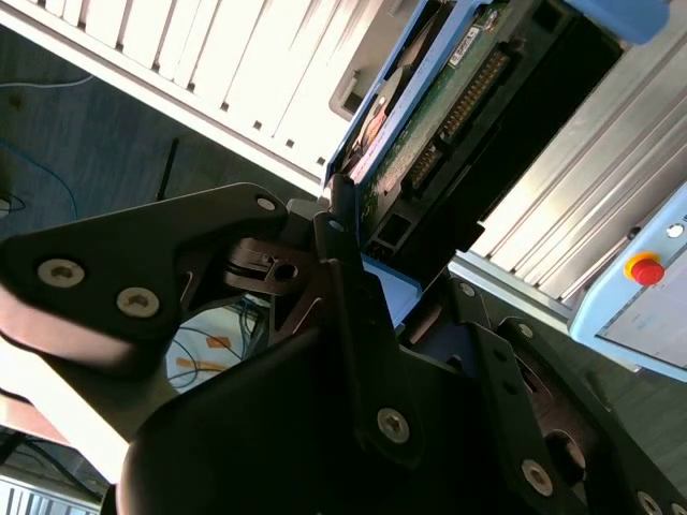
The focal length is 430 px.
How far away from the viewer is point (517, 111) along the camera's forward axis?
10.9cm

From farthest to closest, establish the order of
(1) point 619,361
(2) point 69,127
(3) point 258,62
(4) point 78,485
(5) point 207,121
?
(2) point 69,127 → (4) point 78,485 → (1) point 619,361 → (5) point 207,121 → (3) point 258,62

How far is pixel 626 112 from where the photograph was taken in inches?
17.02

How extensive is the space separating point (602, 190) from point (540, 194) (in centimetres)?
6.8

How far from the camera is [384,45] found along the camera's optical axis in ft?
1.35

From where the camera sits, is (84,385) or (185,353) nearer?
(84,385)

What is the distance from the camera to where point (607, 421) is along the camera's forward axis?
0.10 m

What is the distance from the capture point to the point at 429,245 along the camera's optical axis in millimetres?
130

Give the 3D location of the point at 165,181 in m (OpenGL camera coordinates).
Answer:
(-0.585, 0.244, -1.400)

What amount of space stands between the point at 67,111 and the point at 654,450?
2.76 meters

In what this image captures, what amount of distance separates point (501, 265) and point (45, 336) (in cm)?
53.2

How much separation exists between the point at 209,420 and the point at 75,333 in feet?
0.08

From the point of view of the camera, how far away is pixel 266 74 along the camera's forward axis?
440 millimetres

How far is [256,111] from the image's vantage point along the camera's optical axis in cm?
46.0

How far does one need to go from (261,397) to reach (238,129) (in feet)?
1.47

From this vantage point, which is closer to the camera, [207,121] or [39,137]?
[207,121]

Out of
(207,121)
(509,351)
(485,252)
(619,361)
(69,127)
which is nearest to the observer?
(509,351)

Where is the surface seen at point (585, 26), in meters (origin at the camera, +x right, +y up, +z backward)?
(0.057, 0.054, -0.098)

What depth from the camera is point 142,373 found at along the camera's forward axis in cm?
6.8

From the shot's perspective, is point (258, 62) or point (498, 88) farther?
point (258, 62)

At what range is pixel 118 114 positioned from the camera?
1.30 m

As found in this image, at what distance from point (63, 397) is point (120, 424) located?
0.01 m

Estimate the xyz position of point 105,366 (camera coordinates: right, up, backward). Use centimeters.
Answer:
(-3.7, -1.7, -6.6)
